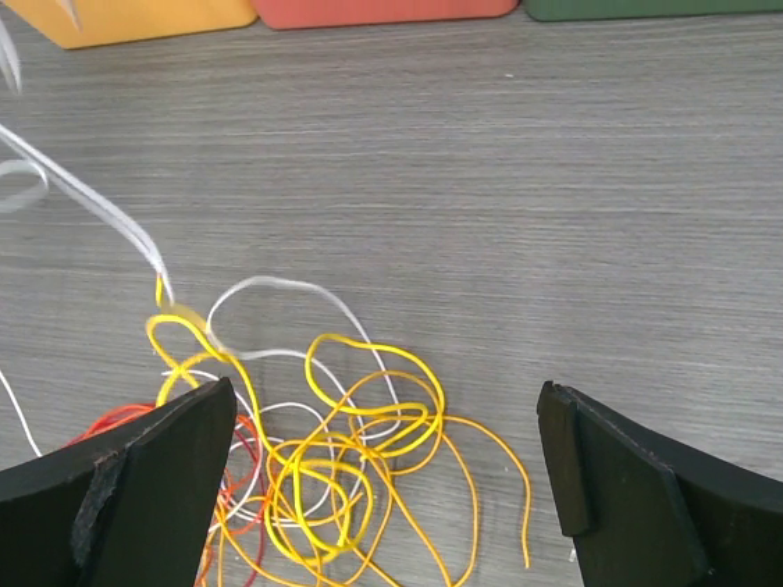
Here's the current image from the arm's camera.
The along-axis distance from the fingertips to the yellow bin at pixel (x=109, y=21) works out to 338 millimeters.
The arm's lateral step to align the jaws with the yellow bin at pixel (x=109, y=21) is 206 millimeters left.
